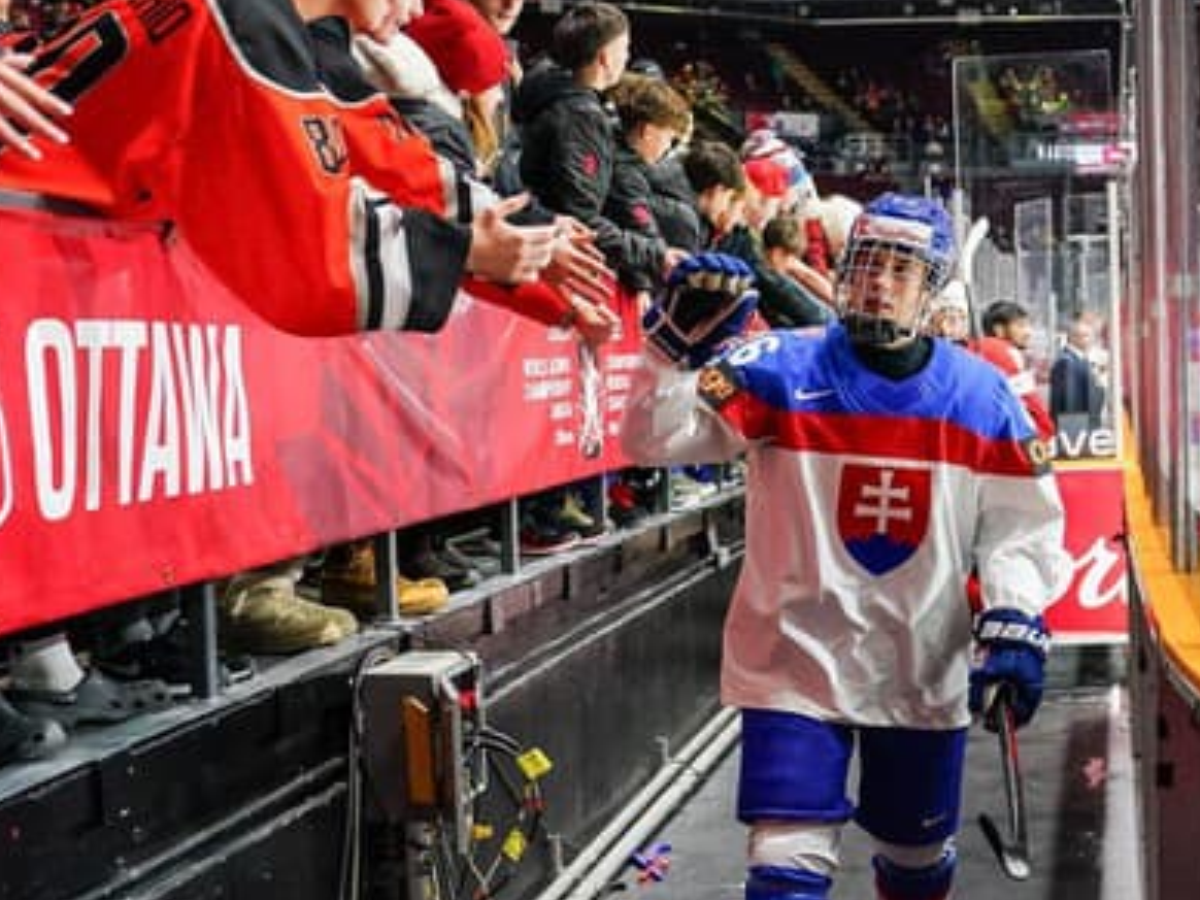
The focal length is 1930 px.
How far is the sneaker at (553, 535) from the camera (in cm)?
559.2
